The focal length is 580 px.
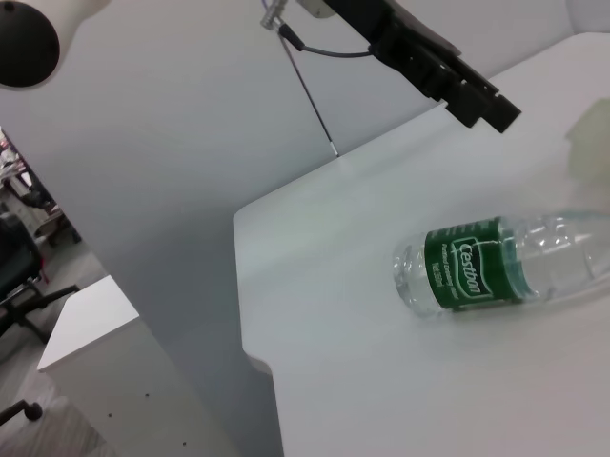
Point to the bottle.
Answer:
(496, 267)

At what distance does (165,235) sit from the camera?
89.3cm

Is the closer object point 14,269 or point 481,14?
point 481,14

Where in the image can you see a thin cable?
(304,86)

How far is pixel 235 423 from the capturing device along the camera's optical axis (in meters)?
1.068

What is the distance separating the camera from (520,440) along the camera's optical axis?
318 mm

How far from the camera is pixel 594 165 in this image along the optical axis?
19.09 inches

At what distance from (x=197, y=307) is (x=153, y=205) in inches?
7.54

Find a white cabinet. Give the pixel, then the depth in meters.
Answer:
(95, 333), 1.231 meters

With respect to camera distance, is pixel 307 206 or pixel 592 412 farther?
pixel 307 206

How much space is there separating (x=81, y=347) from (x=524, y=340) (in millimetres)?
1041

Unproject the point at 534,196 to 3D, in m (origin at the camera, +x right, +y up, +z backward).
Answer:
(0.204, 0.031, -0.533)

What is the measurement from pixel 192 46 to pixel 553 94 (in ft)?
1.563

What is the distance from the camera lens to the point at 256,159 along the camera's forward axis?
0.880 meters

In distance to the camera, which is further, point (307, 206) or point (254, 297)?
point (307, 206)

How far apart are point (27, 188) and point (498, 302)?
496.4cm

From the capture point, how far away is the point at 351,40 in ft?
2.759

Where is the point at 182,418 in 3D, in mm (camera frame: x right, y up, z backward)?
(-292, -428, -1316)

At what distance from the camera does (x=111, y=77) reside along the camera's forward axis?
30.99 inches

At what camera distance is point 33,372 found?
2751 millimetres
